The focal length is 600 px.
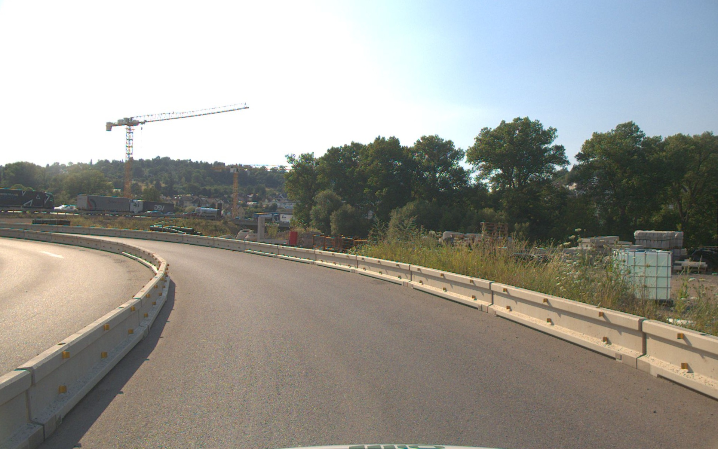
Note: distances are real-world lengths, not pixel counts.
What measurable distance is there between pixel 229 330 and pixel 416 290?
5569 mm

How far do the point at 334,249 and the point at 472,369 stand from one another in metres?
16.1

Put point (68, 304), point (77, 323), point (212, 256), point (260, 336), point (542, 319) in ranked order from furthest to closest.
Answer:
point (212, 256) > point (68, 304) > point (77, 323) > point (542, 319) > point (260, 336)

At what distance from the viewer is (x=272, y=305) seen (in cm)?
1121

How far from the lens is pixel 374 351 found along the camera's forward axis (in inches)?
284

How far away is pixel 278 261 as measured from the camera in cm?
2309

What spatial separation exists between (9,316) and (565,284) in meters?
9.12

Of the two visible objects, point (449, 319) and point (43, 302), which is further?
point (43, 302)

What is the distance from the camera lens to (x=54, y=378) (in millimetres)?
4750

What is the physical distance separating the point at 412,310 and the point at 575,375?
4644mm

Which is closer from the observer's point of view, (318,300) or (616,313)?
(616,313)

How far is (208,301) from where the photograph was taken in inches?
468

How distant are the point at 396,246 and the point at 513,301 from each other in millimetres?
8083

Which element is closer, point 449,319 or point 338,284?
point 449,319

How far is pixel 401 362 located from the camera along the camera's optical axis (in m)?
6.65

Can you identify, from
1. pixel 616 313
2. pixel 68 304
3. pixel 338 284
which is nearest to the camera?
pixel 616 313

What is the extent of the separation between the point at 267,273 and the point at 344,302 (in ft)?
22.8

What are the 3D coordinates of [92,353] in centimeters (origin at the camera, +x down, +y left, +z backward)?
(120, 258, -573)

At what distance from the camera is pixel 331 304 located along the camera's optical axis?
11182mm

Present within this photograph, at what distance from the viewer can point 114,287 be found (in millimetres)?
14592

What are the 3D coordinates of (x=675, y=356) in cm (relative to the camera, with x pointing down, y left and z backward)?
(127, -307, -595)

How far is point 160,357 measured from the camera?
7026mm

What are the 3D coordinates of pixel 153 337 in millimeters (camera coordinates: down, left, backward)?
(1491, 2849, -8129)
